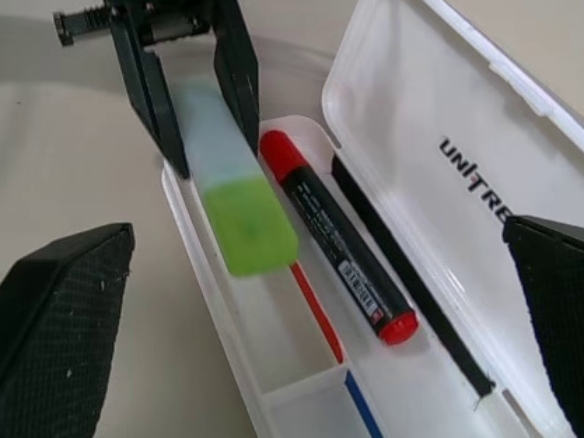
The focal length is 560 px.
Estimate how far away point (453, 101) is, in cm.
23.2
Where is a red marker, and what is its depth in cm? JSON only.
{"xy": [336, 237], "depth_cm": 24.5}
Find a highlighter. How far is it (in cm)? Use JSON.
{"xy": [231, 184], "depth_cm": 20.7}
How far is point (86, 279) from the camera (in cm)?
7.7
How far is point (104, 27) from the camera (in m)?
0.23
